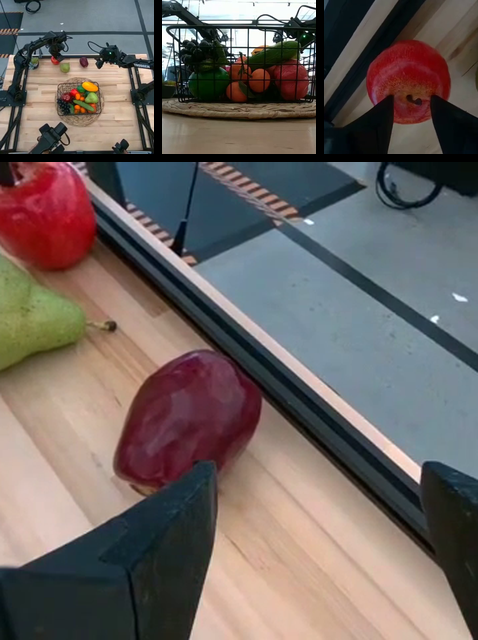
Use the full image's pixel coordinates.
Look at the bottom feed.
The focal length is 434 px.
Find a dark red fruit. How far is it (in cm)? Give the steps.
Position in the image: (186, 418)
Endpoints: (137, 393), (231, 459)
Apparent span = √((231 - 137)² + (459 - 393)²) = 115 px
Actual span ≈ 6.1 cm
Depth = focal length · actual span / apparent span = 434 · 6.1 / 115 = 23.0 cm
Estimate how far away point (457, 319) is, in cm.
155.1
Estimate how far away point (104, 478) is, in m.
0.255
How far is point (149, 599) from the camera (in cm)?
6.4
